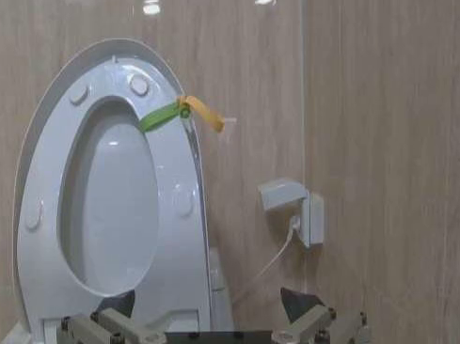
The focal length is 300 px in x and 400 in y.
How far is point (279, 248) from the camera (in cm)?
92.8
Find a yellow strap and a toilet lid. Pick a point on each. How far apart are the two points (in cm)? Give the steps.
Yellow strap: at (182, 100), depth ≈ 58.6 cm
Toilet lid: at (110, 212), depth ≈ 64.8 cm
Offset across the image ≈ 22.8 cm
Depth offset = 64.8 − 58.6 = 6.2 cm
Distance = √(offset across the image² + depth offset²) = √(22.8² + 6.2²) = 23.6 cm
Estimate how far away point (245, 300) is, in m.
0.939
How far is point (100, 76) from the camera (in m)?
0.636
